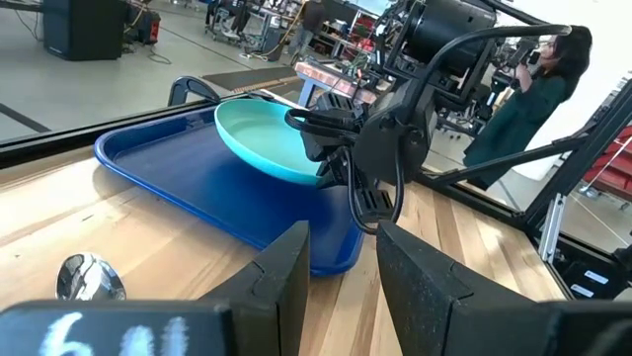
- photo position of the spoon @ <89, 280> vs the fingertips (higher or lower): lower
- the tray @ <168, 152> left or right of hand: left
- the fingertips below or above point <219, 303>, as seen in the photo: above
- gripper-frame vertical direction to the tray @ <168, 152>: down
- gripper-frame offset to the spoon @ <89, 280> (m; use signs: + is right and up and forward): (-0.184, -0.098, +0.103)
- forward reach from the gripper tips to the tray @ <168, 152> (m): 0.351
